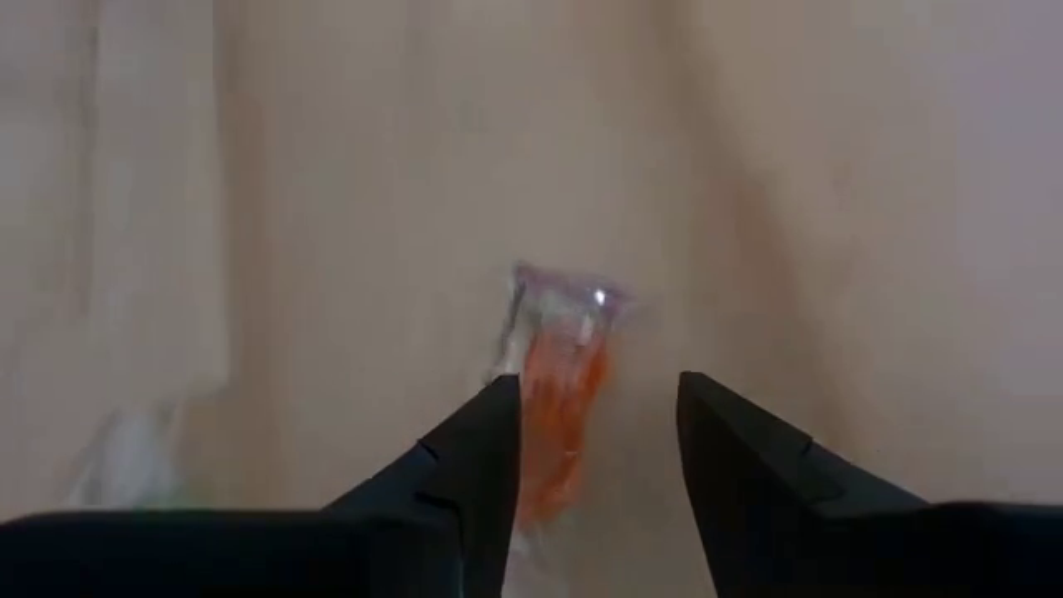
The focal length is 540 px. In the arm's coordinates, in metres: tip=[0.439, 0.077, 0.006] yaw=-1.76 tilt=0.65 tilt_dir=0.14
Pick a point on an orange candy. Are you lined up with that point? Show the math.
Orange candy: at (557, 399)
Going straight down, the gripper lands at: (597, 398)
Gap right in the picture ≈ -0.008 m
Gap up in the picture ≈ 0.000 m
Picture right, in the arm's axes = (cos(yaw), sin(yaw)) = (cos(-1.76), sin(-1.76)) = (-0.188, -0.982)
Picture up, in the arm's axes = (-sin(yaw), cos(yaw)) = (0.982, -0.188)
Move = gap right × picture right + gap up × picture up = -0.008 × (-0.188, -0.982) + 0.000 × (0.982, -0.188) = (0.002, 0.008) m
Goal = tip + move = (0.439, 0.077) + (0.002, 0.008) = (0.441, 0.085) m
Length of the move = √(0.002² + 0.008²) = 0.008 m
Lined up (within 0.02 m)? 0.008 < 0.02, so yes
